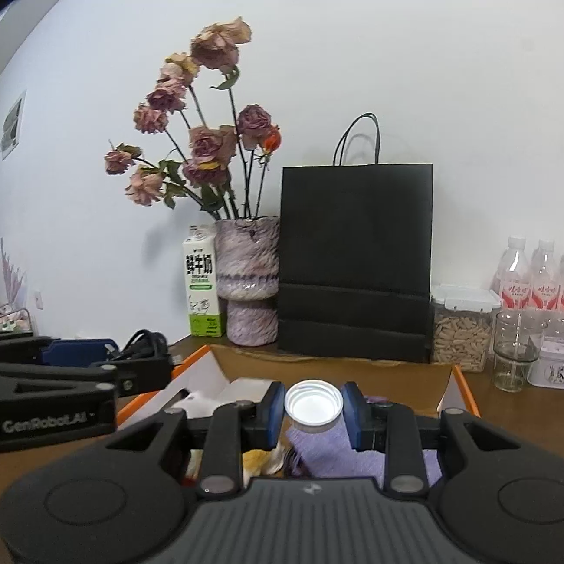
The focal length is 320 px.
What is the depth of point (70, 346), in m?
0.177
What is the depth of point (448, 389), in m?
0.365
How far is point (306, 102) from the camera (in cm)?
55.4
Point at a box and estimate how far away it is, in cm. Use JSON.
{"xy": [458, 378], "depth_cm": 33.9}
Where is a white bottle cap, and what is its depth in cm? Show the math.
Location: (313, 401)
Edges: (313, 379), (313, 433)
Size in pixels = 433 - 379 = 54 px
Real size ≈ 2.3 cm
Distance from the camera = focal length × real size / size in pixels = 320 × 2.3 / 54 = 13.6 cm
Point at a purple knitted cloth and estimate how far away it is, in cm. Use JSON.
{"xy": [339, 447], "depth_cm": 28.2}
